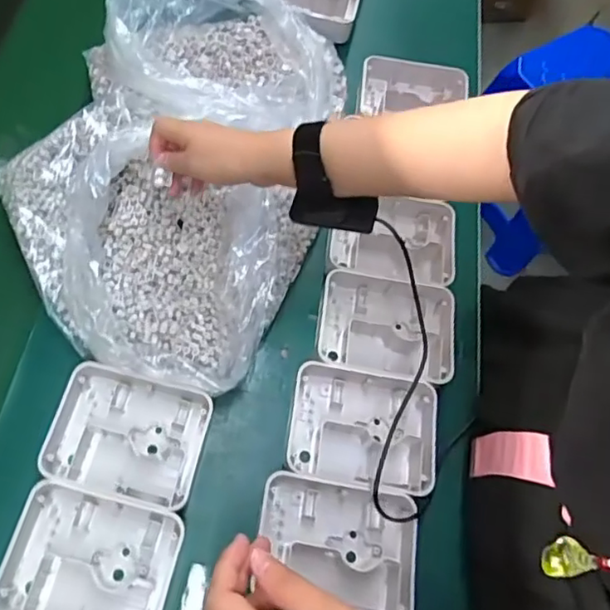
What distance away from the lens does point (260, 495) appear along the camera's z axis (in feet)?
1.805

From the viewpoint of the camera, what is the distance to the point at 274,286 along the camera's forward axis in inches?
22.91

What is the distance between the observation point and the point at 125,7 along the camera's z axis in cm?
62.6

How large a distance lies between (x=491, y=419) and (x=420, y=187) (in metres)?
0.207

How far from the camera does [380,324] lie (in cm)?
61.0

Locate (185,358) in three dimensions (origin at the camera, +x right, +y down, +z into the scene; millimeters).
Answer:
(-111, 46, 543)

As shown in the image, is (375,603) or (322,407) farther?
(322,407)

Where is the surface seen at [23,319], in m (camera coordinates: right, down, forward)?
(-0.287, 0.012, 0.585)

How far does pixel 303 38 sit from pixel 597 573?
1.880 ft

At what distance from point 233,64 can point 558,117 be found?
450 mm

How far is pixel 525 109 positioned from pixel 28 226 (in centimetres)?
45.3

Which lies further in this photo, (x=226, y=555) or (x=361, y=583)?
(x=361, y=583)

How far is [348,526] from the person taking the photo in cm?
54.0

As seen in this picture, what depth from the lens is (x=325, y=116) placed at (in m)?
0.656

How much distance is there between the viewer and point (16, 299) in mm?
597

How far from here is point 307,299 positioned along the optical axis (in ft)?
2.003

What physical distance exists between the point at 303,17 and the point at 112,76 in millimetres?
244

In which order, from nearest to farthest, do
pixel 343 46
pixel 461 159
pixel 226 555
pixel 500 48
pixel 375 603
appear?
pixel 226 555, pixel 461 159, pixel 375 603, pixel 343 46, pixel 500 48

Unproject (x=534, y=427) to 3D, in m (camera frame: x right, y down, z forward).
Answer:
(0.158, 0.082, 0.436)

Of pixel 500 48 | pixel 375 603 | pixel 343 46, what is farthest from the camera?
pixel 500 48

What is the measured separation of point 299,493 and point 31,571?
9.00 inches

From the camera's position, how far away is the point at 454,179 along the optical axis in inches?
16.00

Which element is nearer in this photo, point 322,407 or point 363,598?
point 363,598
